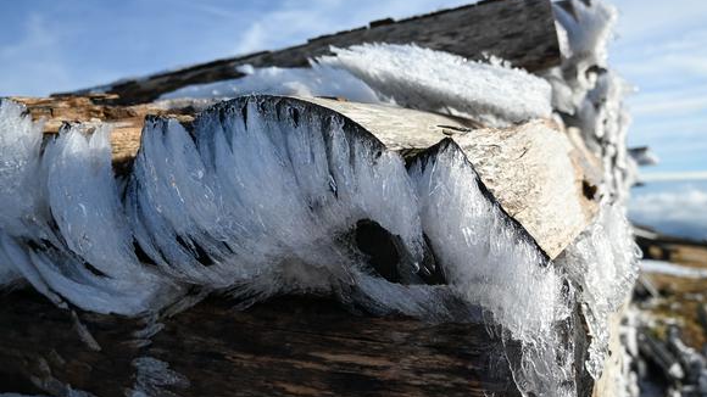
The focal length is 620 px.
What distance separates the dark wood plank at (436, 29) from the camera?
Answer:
approx. 905 millimetres
